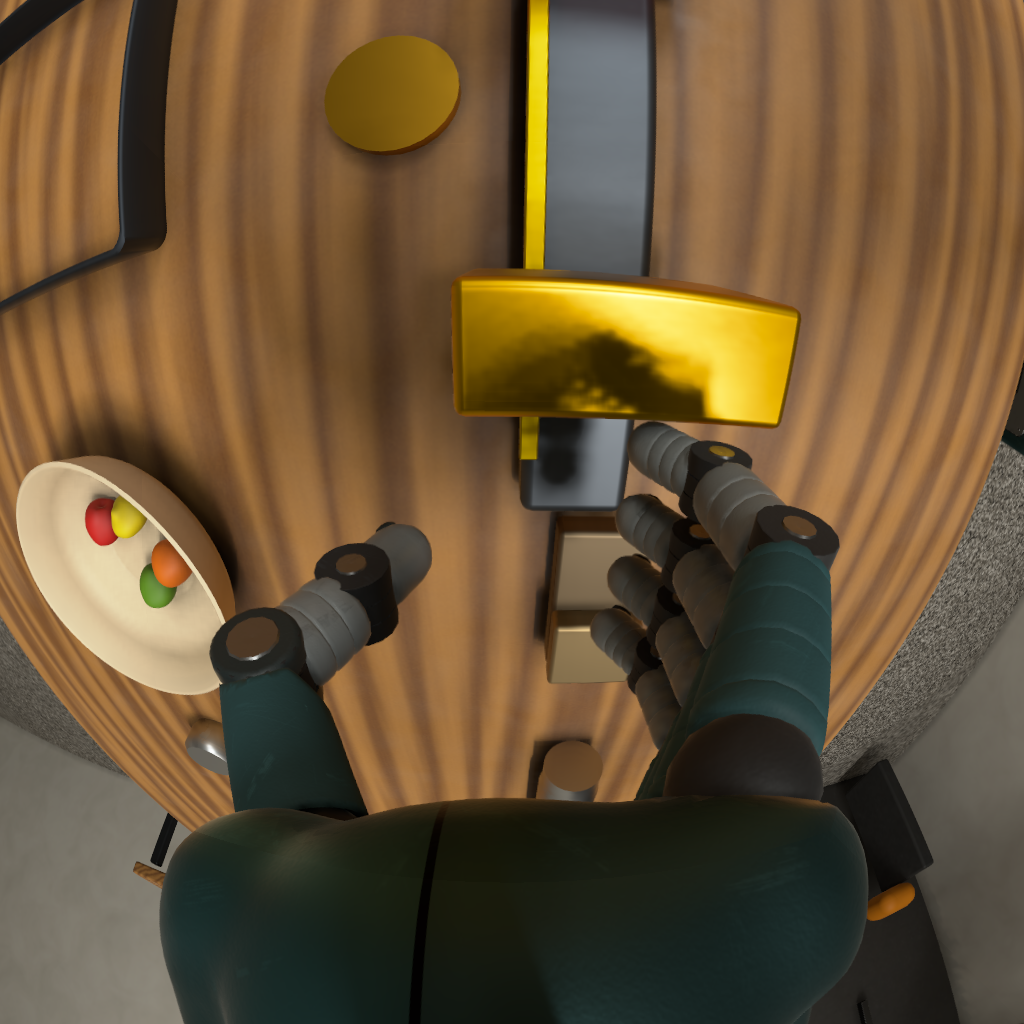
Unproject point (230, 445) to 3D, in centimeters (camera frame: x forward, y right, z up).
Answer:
(22.1, -15.1, 3.6)

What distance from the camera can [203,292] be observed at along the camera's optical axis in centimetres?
17.8

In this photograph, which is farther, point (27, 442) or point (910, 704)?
point (910, 704)

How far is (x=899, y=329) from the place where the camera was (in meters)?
0.19

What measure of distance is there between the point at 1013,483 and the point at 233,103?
245.1 centimetres

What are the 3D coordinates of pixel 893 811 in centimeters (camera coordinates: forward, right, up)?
(171.9, 224.1, -176.0)

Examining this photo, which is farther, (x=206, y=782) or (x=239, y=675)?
(x=206, y=782)

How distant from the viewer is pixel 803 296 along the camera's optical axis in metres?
0.18

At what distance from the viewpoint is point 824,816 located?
1.20 inches

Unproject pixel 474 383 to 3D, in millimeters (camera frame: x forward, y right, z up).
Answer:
(109, -9, 31)

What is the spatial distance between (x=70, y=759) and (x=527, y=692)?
190.63 inches

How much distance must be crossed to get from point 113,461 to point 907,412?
0.46 meters

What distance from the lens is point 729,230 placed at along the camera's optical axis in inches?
6.67

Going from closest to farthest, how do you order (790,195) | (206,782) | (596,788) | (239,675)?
(239,675) → (790,195) → (596,788) → (206,782)

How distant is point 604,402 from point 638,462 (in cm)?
2.1

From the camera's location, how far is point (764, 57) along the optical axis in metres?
0.12

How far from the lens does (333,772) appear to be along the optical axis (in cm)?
7.0

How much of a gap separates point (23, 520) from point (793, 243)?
461 mm

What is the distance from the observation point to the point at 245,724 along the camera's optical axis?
7.2 centimetres

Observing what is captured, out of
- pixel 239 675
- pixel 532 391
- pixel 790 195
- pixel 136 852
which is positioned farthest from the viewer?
pixel 136 852

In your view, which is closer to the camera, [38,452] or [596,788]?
[38,452]

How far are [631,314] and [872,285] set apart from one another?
19.1 centimetres

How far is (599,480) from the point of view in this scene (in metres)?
0.21
